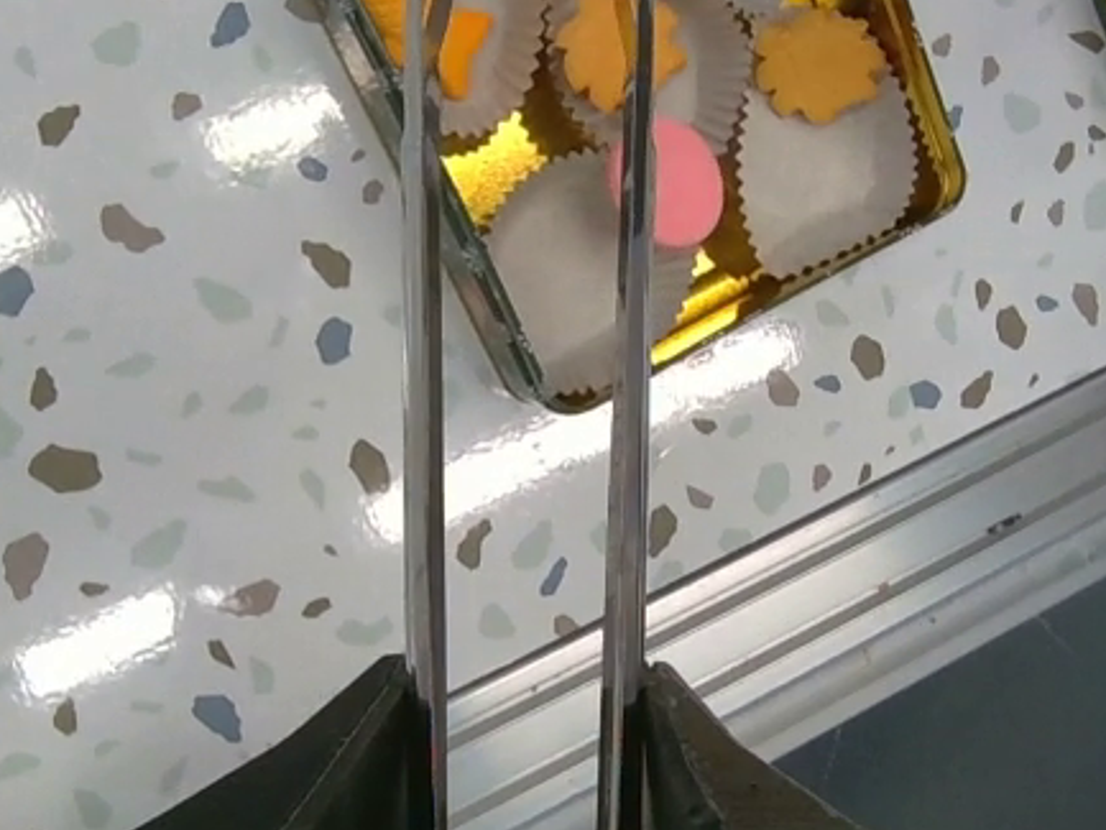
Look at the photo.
Q: check: width of the orange cookie located at [823, 62] < 0.076 m?
A: yes
Q: How far away does the orange cookie located at [823, 62] sit from the point where this was shot?
A: 0.350 m
Q: What depth does the camera see the pink cookie located at [685, 169] at?
A: 0.334 m
